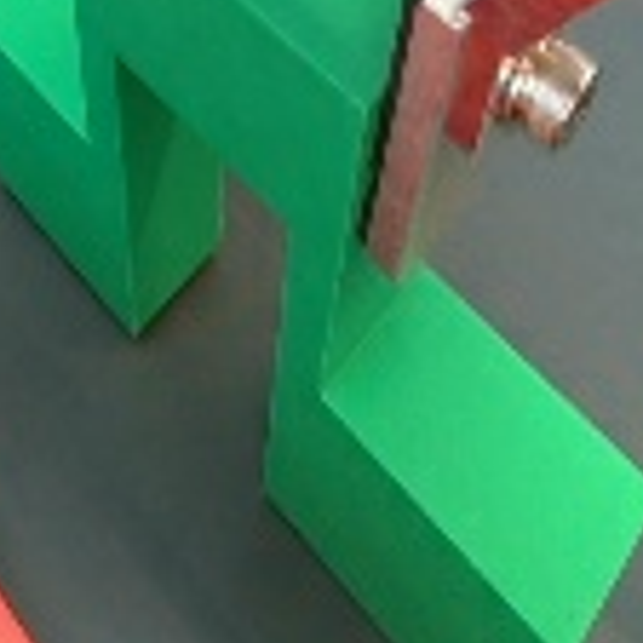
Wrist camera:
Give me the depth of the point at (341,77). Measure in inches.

5.0 in

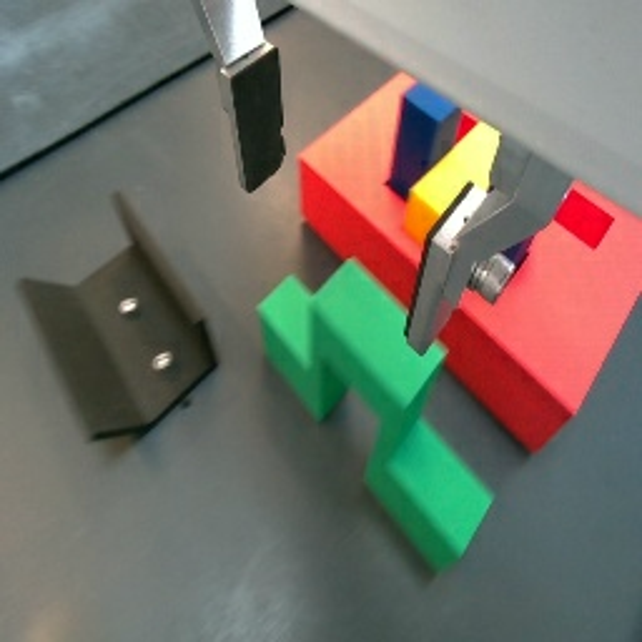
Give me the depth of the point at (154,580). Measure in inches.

9.1 in

